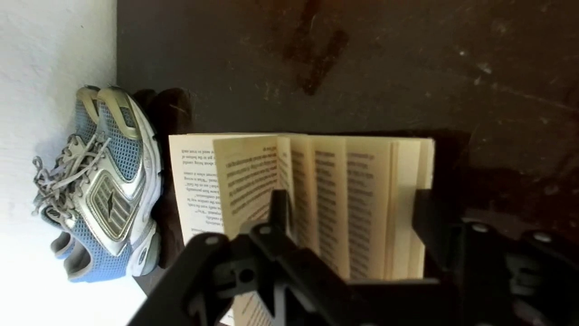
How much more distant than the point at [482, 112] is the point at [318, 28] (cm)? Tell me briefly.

The point at [318, 28] is 7.3 cm farther back.

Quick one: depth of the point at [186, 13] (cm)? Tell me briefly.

It's 38.0 cm away.

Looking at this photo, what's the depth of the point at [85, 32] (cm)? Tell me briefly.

54.0 cm from the camera.

